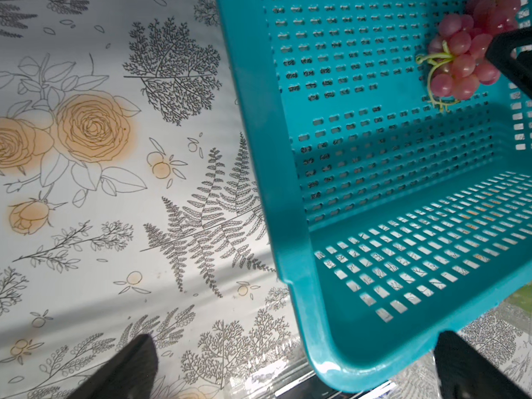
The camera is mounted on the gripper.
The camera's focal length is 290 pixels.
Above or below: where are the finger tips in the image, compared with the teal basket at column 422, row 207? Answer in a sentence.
The finger tips appear below the teal basket at column 422, row 207 in the image.
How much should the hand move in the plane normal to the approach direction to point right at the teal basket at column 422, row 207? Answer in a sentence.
To line the gripper up with the teal basket at column 422, row 207 in its own frame, it should move 4.5 inches right and 1.7 inches down.
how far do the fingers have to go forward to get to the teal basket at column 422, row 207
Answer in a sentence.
The forward offset of the teal basket at column 422, row 207 from the gripper's fingertips along the gripper's pointing direction is 6.0 inches.
